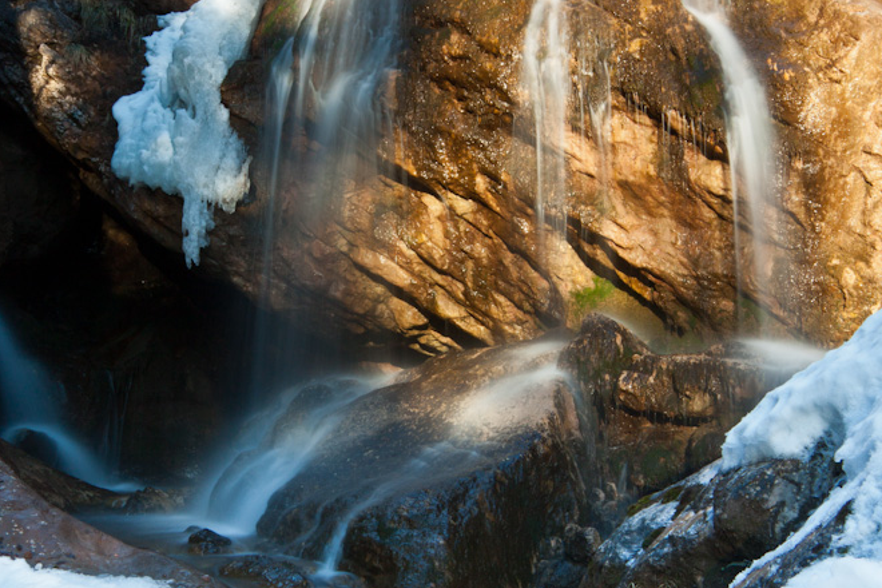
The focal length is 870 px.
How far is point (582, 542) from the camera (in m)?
5.22
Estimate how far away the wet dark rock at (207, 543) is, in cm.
520.3
